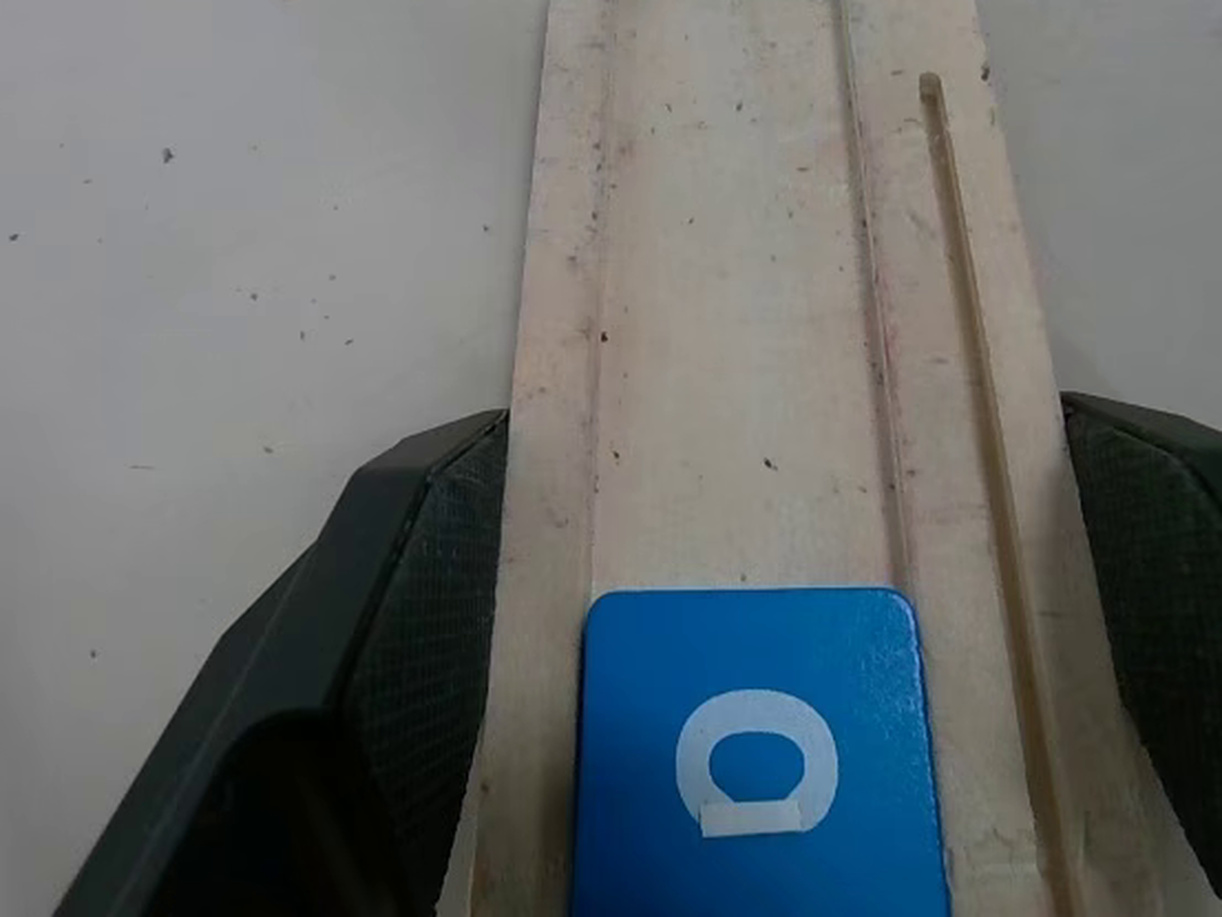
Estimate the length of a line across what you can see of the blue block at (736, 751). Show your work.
True size ≈ 3.3 cm
Opposite edges: (577, 751), (931, 751)
Apparent size = 931 − 577 = 354 px
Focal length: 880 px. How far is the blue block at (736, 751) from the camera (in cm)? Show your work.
Depth = focal length × true size / apparent size = 880 × 3.3 / 354 = 8.2 cm
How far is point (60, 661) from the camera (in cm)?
9.0
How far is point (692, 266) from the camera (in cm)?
11.1
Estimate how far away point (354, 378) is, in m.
0.103
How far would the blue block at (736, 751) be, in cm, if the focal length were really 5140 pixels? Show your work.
Depth = focal length × true size / apparent size = 5140 × 3.3 / 354 = 47.9 cm
